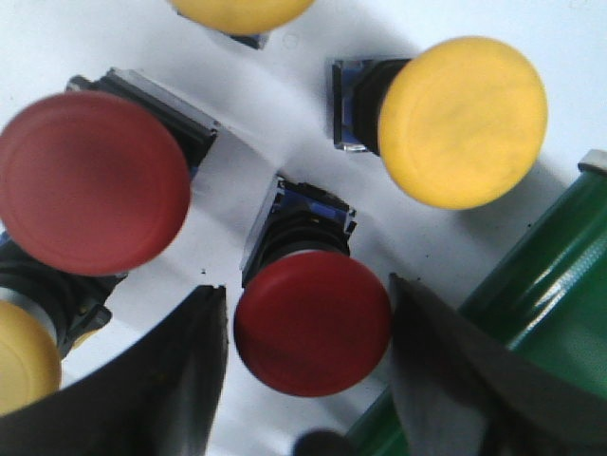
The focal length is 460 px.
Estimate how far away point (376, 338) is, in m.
0.115
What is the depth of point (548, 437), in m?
0.057
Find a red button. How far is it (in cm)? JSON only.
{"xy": [313, 318], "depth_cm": 11.2}
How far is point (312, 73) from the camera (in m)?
0.167
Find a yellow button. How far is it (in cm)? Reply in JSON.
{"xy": [465, 114], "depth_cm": 10.1}
